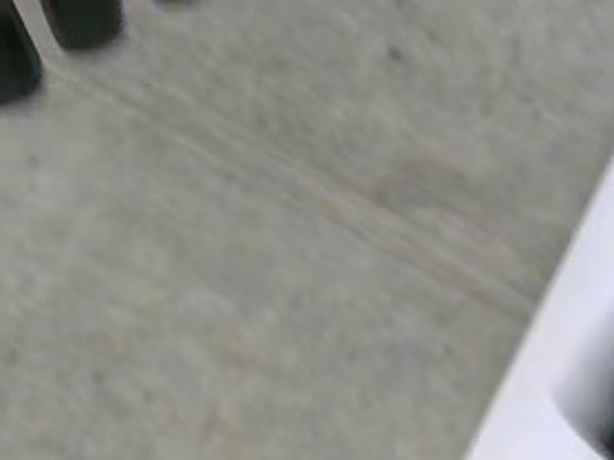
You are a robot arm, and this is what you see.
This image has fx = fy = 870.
[INFO] camera-to-pixel (185, 192) distance: 51.7 cm
[INFO] camera depth of pixel (146, 443): 49.1 cm
[INFO] pixel (445, 355) camera depth: 51.3 cm
[INFO] depth at pixel (115, 146): 51.8 cm
[INFO] depth at pixel (322, 450): 49.8 cm
[INFO] pixel (322, 450)–pixel (146, 443) distance: 10.1 cm
[INFO] pixel (390, 355) camera depth: 51.1 cm
